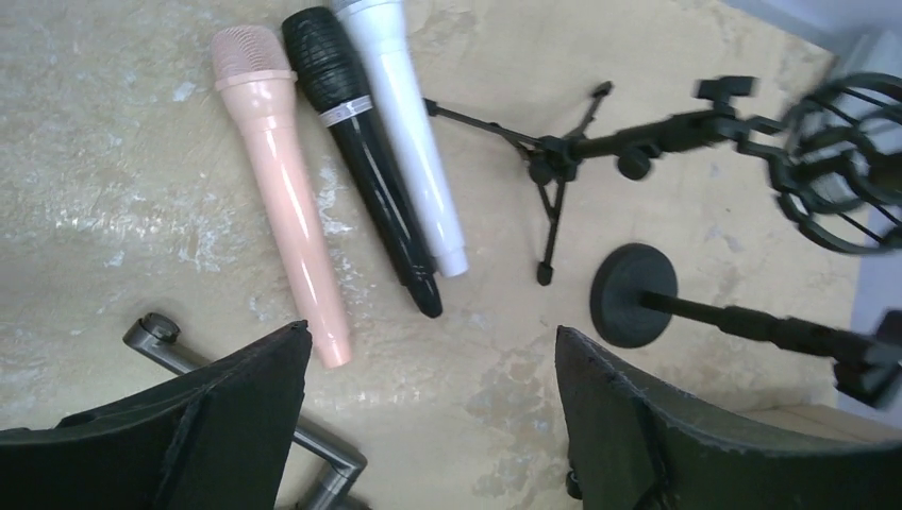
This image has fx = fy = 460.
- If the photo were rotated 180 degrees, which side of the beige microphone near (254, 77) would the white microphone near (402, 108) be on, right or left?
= left
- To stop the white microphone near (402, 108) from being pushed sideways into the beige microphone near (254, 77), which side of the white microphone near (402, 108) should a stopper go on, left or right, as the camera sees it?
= left
